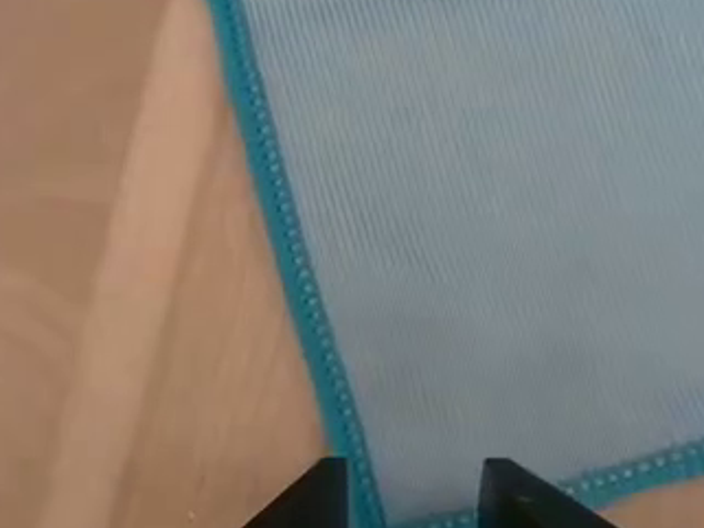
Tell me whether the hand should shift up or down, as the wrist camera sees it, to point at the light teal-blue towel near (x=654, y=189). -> Up
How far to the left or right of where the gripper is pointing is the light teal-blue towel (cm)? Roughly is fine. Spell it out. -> Right: four centimetres
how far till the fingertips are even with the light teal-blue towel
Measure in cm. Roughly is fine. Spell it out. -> Three centimetres
